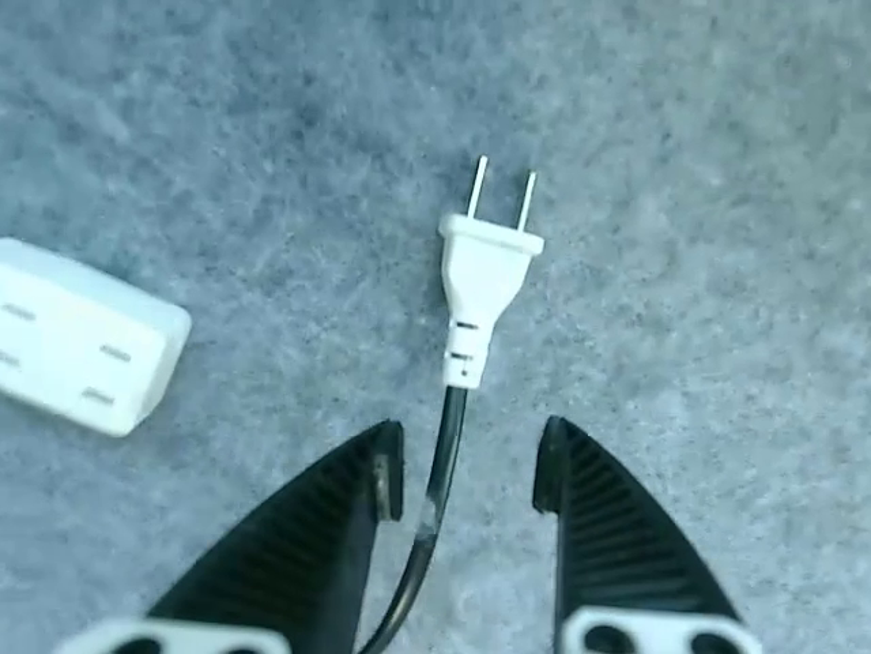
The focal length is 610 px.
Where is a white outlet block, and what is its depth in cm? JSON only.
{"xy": [82, 341], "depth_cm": 13.9}
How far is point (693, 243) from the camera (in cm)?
15.3
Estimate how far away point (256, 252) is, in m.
0.151
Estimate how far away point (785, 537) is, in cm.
18.2
